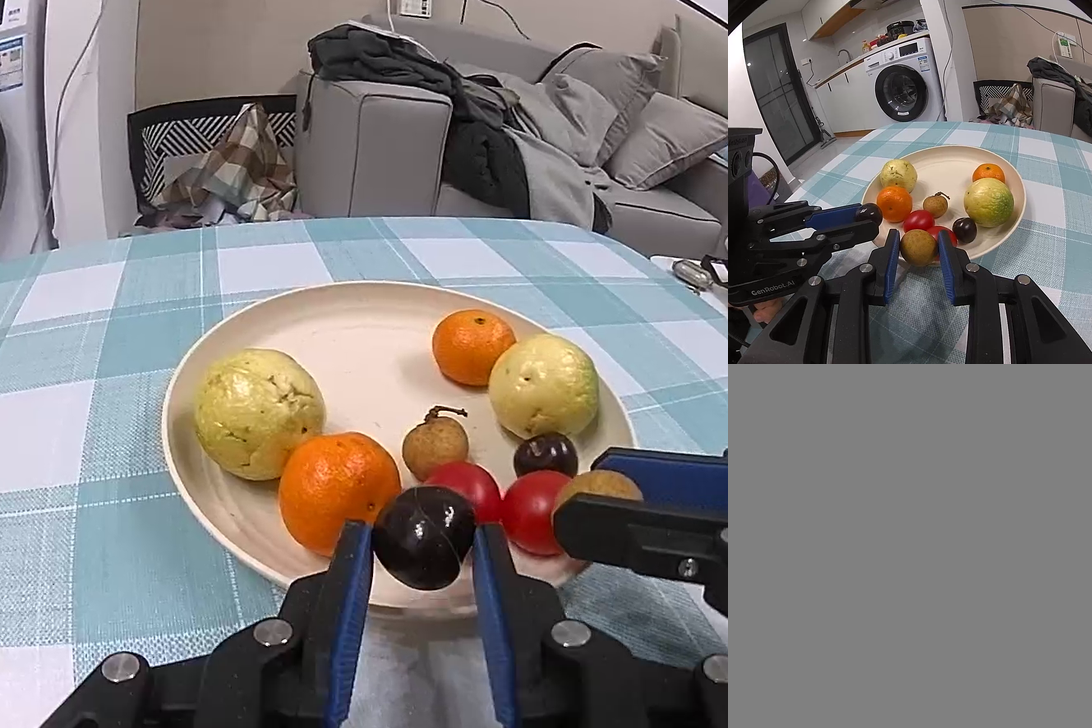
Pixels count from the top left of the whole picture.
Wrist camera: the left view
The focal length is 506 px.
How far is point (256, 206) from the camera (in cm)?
121.5
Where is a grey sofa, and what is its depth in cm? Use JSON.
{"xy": [655, 222], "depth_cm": 117.7}
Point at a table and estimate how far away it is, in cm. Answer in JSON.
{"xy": [25, 383], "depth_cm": 20.8}
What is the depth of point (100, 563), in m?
0.148
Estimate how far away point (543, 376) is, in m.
0.194
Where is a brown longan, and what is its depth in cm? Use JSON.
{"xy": [600, 484], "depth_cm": 13.8}
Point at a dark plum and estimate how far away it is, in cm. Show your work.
Location: (545, 454)
Edges: (514, 454), (577, 454)
Span in the image = 577 − 514 = 63 px
Real span ≈ 2.5 cm
Distance = focal length × real span ÷ span in the image = 506 × 2.5 ÷ 63 = 20.1 cm
